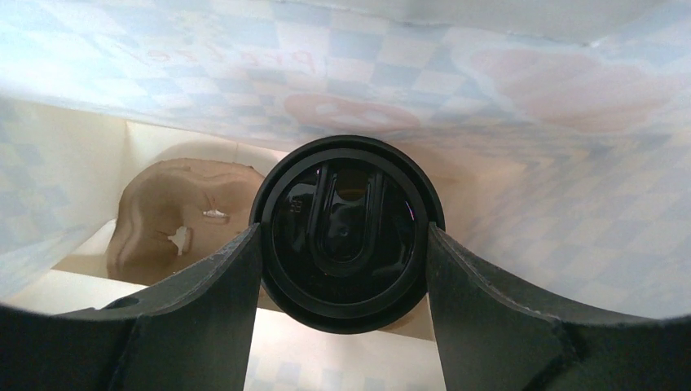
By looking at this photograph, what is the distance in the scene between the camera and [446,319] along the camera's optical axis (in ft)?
0.37

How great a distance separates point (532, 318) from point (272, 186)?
12.2 cm

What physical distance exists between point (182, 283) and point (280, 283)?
0.07 meters

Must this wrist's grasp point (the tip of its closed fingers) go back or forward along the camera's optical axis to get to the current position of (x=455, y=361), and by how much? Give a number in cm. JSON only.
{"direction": "back", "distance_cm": 4.5}

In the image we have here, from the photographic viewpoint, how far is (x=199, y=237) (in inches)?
10.77

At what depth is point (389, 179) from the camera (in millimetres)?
159

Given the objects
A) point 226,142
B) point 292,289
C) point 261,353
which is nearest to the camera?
point 292,289

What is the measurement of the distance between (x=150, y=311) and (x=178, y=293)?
16 millimetres

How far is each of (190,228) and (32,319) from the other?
24.8 centimetres

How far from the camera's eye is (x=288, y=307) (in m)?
0.15

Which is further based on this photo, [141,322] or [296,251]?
[296,251]

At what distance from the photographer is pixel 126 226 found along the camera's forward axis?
0.24 m

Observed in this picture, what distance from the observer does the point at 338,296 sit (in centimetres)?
15.5

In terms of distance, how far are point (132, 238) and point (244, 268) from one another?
167 millimetres

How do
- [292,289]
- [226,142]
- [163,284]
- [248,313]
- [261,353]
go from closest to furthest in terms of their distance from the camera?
[163,284]
[248,313]
[292,289]
[261,353]
[226,142]

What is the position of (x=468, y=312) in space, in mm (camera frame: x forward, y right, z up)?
(93, 32, -31)

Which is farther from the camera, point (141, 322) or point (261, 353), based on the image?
point (261, 353)

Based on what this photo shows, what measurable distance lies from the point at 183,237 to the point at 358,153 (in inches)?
7.08

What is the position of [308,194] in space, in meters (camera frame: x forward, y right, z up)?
(0.162, -0.018, 0.001)

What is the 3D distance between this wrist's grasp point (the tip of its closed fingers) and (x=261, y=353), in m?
0.15

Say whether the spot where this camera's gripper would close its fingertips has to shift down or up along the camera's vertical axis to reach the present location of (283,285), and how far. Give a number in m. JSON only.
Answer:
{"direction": "down", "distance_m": 0.021}

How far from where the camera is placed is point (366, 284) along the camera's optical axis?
6.23 inches

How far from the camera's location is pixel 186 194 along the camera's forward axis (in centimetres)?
26.5

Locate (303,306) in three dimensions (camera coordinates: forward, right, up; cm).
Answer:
(14.9, -1.9, -4.7)

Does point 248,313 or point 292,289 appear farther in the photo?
point 292,289

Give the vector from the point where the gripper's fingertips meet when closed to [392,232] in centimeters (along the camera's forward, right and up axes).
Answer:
(1.0, 2.1, 0.0)

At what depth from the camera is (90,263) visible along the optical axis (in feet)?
0.84
